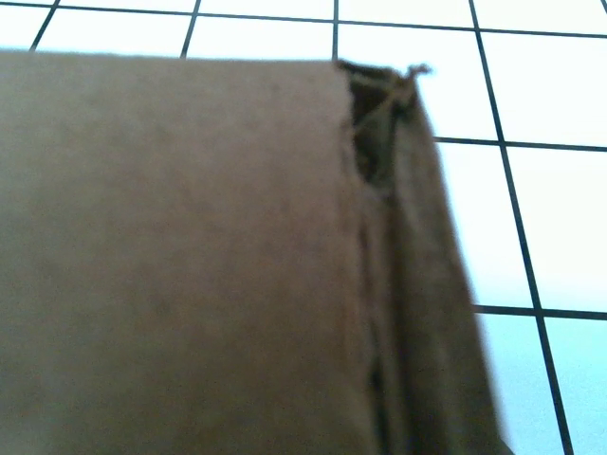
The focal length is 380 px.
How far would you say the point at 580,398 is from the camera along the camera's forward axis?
0.527 ft

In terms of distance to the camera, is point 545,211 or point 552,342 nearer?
point 552,342

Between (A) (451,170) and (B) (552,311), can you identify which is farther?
(A) (451,170)

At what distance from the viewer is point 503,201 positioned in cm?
20.2

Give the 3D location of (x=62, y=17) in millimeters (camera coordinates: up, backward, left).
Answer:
(149, -258, 168)

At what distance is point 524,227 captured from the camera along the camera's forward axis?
0.196 meters

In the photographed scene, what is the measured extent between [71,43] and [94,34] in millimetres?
16

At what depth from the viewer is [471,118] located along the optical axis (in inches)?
8.93

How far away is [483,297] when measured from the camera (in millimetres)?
179

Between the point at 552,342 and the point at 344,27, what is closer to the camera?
the point at 552,342

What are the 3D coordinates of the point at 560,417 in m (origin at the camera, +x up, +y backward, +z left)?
(-0.079, -0.157, -0.109)

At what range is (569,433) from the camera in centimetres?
15.5

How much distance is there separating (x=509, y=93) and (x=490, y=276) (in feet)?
0.420

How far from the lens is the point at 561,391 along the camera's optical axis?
0.161 meters

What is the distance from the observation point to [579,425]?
156 millimetres

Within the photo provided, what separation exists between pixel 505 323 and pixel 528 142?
0.113 metres

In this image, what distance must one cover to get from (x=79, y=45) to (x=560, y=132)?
312mm

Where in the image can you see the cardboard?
(191, 266)
